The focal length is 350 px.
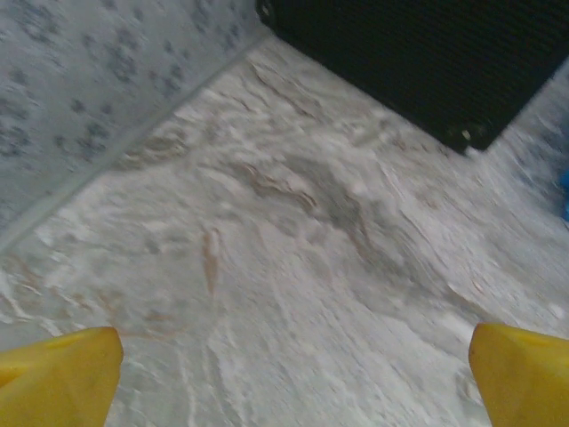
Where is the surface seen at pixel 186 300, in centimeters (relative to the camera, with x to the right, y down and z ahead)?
(-6.8, 5.7, 23.0)

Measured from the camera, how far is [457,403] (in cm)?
21.7

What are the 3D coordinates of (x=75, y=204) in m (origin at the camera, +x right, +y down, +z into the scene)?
(-0.159, -0.007, 0.257)

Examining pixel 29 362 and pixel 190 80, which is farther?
pixel 190 80

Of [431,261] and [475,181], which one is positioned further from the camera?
[475,181]

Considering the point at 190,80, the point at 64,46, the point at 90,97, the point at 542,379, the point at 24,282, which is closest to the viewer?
the point at 542,379

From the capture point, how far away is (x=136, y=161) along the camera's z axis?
0.286m

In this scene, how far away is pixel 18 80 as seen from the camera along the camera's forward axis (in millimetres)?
239

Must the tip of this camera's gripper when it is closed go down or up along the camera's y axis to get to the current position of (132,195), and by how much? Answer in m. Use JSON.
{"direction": "up", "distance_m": 0.050}

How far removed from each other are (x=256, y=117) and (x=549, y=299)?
290mm

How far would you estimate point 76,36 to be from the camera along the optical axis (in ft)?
0.859

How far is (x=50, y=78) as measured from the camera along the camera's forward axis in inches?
10.18

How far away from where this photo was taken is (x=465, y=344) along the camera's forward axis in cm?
23.8

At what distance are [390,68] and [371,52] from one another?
0.025 meters

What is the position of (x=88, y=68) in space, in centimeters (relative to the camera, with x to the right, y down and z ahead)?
(-16.5, -12.0, 28.3)

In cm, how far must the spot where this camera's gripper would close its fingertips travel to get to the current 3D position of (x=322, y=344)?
14.3

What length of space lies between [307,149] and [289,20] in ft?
0.535

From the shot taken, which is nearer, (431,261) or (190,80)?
(431,261)

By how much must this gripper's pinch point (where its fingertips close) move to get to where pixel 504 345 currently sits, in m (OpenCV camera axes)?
(0.048, -0.005, -0.015)

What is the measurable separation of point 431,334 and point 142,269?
20.3cm

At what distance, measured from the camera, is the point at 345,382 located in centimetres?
21.5

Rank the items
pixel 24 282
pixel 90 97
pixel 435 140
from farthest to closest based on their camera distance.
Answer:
pixel 435 140 > pixel 90 97 > pixel 24 282

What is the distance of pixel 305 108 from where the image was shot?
1.152 feet

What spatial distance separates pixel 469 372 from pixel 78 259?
0.894 ft

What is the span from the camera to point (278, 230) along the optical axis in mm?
268

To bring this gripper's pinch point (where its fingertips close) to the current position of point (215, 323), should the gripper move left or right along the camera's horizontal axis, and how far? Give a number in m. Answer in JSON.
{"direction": "left", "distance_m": 0.048}

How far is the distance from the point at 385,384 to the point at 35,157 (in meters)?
0.312
